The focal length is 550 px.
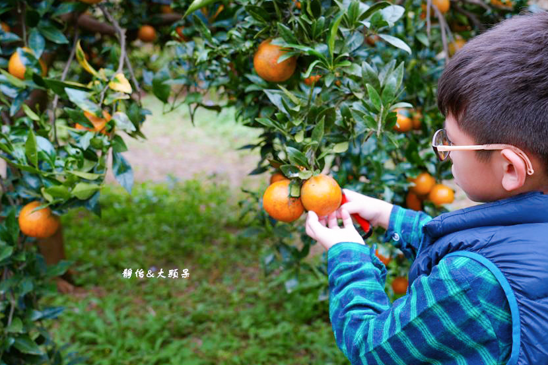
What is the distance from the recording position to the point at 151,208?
14.7 feet

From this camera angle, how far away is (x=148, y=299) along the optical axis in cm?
316

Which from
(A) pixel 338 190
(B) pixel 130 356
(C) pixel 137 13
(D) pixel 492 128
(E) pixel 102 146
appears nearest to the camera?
(D) pixel 492 128

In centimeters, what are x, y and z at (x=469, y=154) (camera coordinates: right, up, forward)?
(32, 5, 88)

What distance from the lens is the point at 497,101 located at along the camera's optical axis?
831 millimetres

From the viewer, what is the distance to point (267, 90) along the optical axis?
1.09 metres

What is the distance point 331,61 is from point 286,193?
292mm

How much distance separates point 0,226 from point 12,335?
34cm

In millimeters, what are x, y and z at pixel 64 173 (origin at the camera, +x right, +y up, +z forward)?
(-487, 20, 1290)

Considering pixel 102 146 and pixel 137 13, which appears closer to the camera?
pixel 102 146

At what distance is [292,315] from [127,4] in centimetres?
173

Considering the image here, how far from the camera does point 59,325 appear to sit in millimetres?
2904

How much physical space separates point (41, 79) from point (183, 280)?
217 centimetres

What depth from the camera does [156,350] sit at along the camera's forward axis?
258cm

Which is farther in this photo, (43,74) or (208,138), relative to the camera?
(208,138)

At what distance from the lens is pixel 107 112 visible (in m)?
1.35

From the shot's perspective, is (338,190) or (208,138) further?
(208,138)

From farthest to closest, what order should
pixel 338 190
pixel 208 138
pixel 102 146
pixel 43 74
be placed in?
1. pixel 208 138
2. pixel 43 74
3. pixel 102 146
4. pixel 338 190

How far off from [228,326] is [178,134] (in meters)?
4.89

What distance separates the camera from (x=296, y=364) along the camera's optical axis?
2.56 m

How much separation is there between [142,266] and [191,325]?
788 mm

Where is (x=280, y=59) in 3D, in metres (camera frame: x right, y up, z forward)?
(0.01, 0.25, 1.13)

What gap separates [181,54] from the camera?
5.09ft
